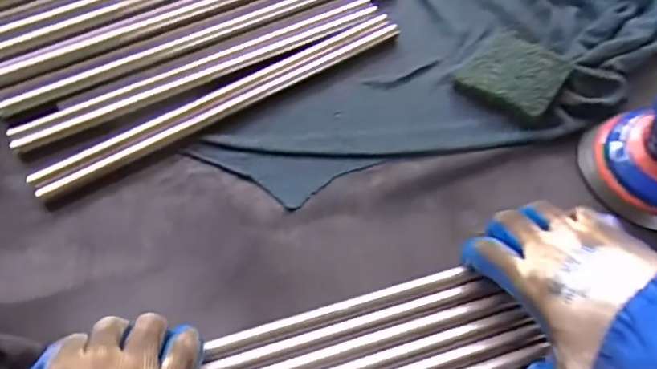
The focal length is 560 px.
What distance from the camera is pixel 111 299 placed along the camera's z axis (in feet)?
1.345

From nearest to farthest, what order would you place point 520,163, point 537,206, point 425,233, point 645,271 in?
point 645,271
point 537,206
point 425,233
point 520,163

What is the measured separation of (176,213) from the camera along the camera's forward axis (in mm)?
451

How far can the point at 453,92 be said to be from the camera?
0.510 m

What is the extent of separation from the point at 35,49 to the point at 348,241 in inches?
12.89

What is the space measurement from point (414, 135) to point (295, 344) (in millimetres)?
209

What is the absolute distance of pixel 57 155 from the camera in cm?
47.0

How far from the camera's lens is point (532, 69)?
1.650ft

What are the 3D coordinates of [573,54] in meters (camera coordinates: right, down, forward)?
(0.226, -0.121, 0.521)

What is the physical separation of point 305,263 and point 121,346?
0.150 meters

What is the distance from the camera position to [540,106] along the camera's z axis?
0.484 meters

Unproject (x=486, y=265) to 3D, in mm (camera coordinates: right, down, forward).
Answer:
(109, 56, 387)

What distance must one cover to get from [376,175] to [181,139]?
0.555 ft

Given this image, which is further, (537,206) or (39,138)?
(39,138)

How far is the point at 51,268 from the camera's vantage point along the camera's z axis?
41.7cm

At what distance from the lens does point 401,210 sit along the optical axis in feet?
1.511

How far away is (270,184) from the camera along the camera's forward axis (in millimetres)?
464

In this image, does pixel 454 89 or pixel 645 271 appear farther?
pixel 454 89

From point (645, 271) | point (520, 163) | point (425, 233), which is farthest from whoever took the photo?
point (520, 163)

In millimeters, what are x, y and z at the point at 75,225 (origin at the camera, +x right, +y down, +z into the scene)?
(-197, 32, 437)

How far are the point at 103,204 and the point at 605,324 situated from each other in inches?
14.40

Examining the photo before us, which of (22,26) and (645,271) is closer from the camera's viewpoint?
(645,271)

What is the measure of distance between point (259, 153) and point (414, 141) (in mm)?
135
